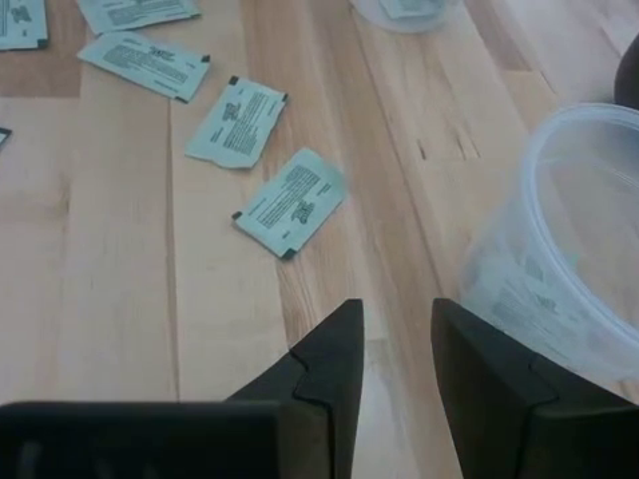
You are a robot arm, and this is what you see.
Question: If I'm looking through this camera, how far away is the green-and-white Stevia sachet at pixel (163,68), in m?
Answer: 0.242 m.

